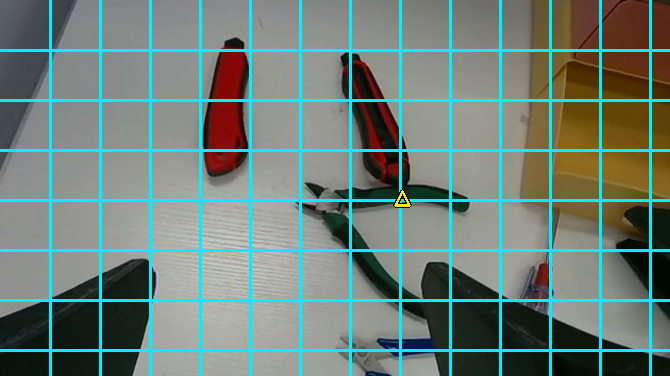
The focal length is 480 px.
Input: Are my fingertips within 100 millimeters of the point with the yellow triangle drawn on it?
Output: no
